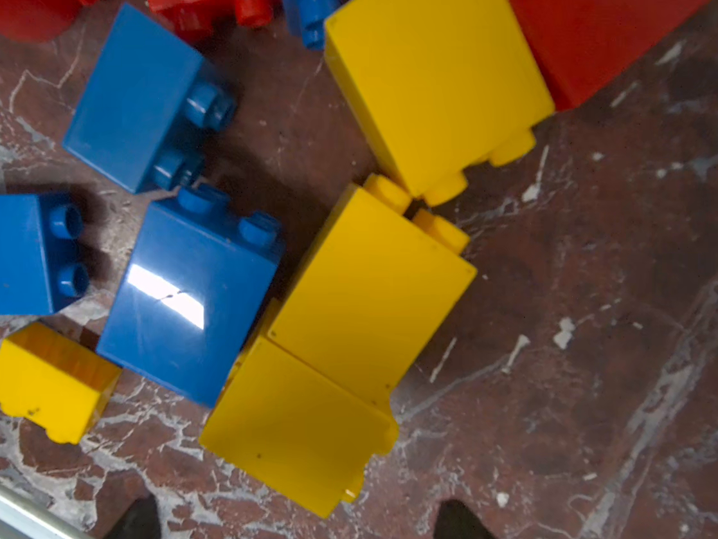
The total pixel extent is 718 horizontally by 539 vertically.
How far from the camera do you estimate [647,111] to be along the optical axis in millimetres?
128

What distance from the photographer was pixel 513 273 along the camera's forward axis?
13.5cm

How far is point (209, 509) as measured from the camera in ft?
0.476

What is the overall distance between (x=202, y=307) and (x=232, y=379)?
2.0cm

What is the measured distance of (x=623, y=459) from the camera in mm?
151

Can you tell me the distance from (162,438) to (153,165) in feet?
0.297

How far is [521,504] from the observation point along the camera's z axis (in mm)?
152

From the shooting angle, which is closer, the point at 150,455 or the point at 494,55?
the point at 494,55

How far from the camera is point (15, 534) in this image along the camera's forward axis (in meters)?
0.141

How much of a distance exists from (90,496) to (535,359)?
0.508ft

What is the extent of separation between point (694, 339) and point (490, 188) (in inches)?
2.92

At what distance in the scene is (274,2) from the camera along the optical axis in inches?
4.25

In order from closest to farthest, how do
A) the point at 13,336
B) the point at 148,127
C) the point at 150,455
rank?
the point at 148,127 < the point at 13,336 < the point at 150,455

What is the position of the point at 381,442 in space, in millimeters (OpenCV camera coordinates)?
(5, 40, 110)

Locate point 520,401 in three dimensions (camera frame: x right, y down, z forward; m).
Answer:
(0.048, 0.038, 0.144)

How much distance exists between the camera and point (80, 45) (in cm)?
11.1

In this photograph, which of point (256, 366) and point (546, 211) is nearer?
point (256, 366)

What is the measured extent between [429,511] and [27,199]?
0.152 metres

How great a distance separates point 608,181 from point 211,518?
0.158m

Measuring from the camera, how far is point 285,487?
110 millimetres

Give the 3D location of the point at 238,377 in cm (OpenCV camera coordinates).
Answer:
(-3.0, 2.5, 10.3)

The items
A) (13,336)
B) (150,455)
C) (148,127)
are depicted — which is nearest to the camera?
(148,127)

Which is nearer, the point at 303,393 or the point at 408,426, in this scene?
the point at 303,393
